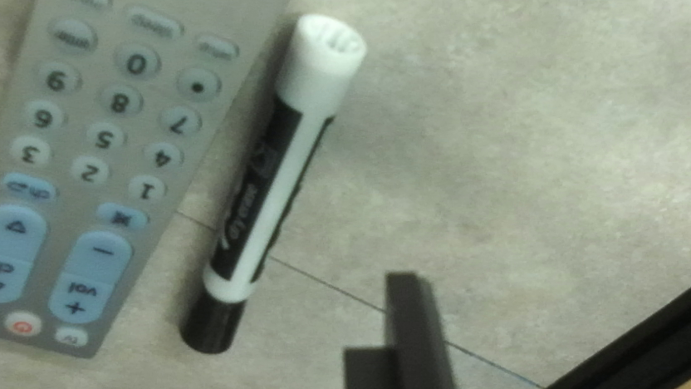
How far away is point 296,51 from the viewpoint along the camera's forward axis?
0.223 meters

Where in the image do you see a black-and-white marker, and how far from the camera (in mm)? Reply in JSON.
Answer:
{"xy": [272, 190], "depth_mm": 246}

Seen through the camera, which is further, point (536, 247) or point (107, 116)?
point (536, 247)

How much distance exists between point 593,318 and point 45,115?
0.659 feet

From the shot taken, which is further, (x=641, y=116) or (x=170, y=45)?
(x=641, y=116)

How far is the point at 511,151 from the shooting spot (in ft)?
0.873

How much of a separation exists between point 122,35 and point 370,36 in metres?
0.067

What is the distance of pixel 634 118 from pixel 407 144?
0.218 feet

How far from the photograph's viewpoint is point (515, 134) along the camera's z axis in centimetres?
26.2

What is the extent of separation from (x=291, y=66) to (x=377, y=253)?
0.085 meters

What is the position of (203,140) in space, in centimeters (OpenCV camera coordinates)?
(-3.5, -1.3, 22.2)

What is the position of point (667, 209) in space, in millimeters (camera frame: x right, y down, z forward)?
(103, 5, 286)

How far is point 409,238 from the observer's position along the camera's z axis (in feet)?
0.937

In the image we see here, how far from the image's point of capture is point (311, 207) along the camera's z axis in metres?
0.275

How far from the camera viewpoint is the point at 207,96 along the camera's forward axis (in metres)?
0.214

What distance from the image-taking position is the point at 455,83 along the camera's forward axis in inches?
9.83

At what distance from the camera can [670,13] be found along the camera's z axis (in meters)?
0.240

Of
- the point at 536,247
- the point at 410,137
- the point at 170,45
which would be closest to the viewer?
the point at 170,45
